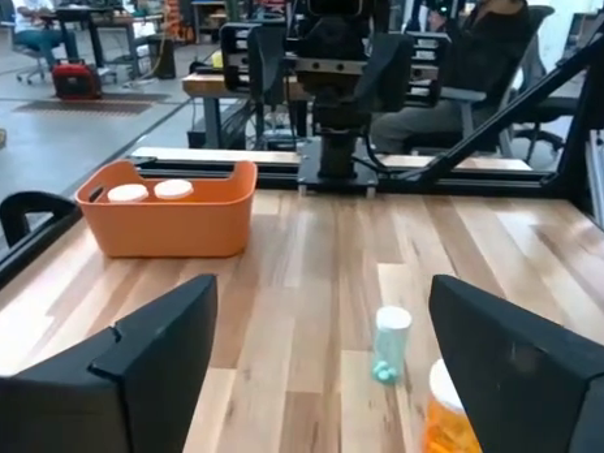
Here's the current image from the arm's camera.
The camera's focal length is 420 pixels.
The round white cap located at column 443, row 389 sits 189 millimeters from the gripper's fingertips.
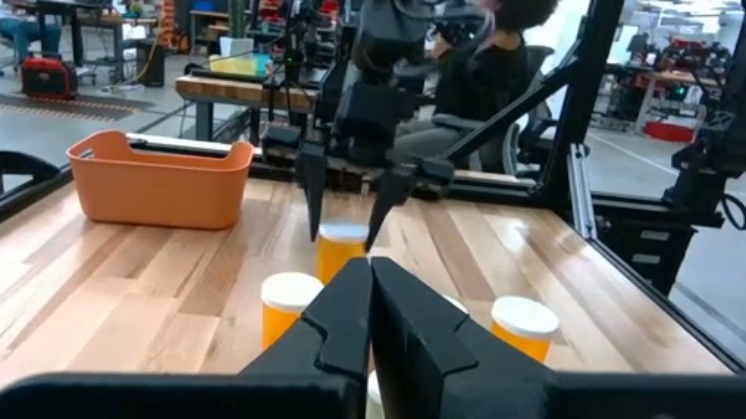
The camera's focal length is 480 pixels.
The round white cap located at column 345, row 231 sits 332 millimeters from the gripper's fingertips.
